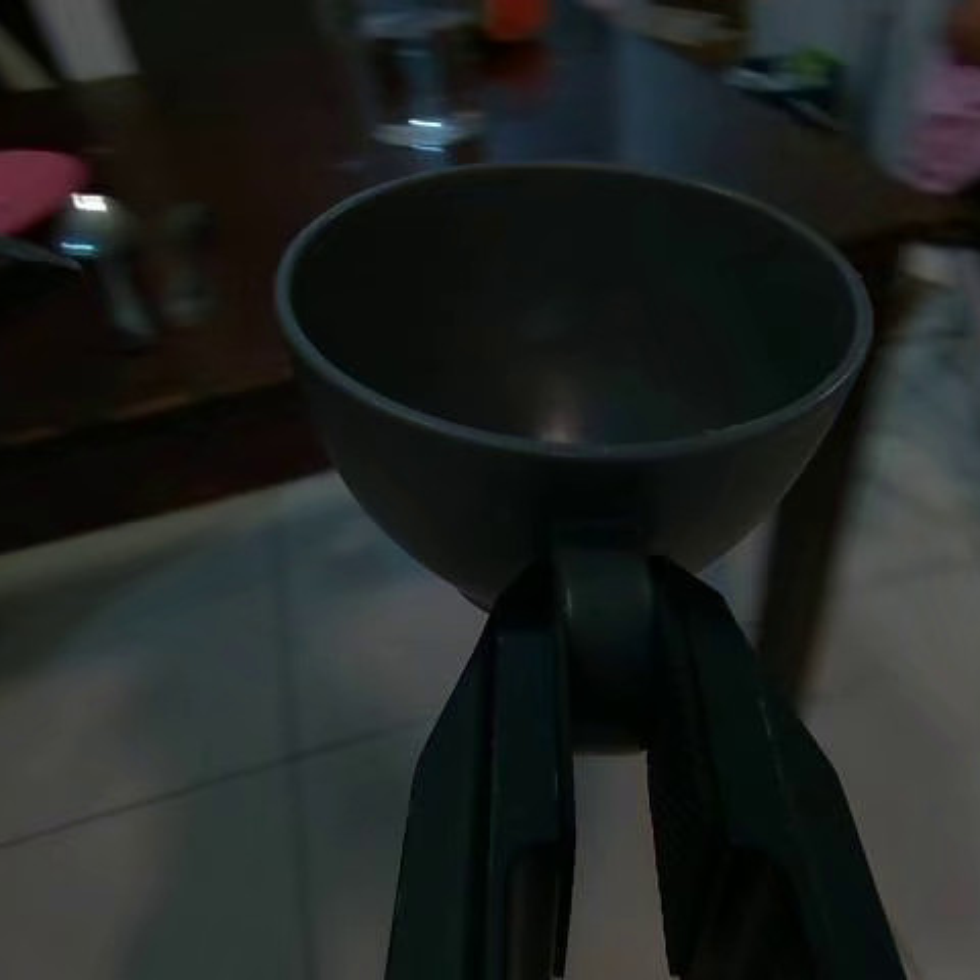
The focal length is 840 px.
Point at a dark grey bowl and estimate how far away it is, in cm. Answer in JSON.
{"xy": [550, 352], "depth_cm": 17.7}
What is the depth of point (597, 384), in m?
0.177
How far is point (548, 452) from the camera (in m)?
0.094
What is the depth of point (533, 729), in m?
0.074
